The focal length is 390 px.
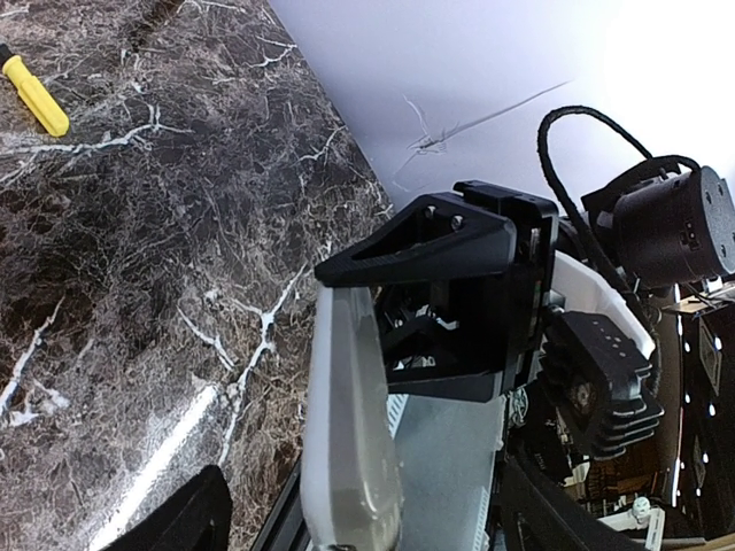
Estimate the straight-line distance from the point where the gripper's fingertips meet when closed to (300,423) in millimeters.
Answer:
295

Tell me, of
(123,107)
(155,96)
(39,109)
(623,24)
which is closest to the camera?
(39,109)

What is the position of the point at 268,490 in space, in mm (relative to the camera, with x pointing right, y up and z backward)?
(-79, -188, -306)

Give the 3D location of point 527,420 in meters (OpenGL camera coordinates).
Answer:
(1.535, -1.296, -3.181)

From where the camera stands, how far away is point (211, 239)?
0.348 m

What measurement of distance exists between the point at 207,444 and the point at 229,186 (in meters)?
0.251

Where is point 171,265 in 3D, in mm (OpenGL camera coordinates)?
(-155, 10, -303)

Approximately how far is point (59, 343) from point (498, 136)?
2.339 feet

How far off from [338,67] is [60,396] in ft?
2.276

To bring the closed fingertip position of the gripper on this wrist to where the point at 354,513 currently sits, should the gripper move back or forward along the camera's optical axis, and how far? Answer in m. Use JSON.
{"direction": "back", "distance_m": 0.025}

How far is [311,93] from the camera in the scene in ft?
1.968

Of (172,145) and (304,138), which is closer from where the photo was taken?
(172,145)

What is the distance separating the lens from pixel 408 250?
15.3 cm

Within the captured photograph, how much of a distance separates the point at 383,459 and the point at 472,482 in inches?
27.37

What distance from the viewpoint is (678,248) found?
0.146 meters

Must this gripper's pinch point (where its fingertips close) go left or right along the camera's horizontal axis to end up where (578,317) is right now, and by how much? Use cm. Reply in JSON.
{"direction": "right", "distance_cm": 7.9}

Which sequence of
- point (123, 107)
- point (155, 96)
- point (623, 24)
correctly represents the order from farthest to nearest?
point (623, 24), point (155, 96), point (123, 107)

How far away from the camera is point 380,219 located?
659mm

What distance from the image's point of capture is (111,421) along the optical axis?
220 mm

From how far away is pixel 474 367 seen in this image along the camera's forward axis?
0.179m

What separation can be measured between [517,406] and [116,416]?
12.047ft

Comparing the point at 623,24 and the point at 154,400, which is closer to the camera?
the point at 154,400

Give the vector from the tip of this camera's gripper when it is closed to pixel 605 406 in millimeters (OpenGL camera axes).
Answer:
(73, 14, -7)

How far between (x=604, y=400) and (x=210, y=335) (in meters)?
0.294

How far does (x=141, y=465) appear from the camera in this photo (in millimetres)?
225

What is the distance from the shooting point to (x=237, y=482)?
0.284m

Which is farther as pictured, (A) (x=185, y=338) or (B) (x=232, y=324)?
(B) (x=232, y=324)
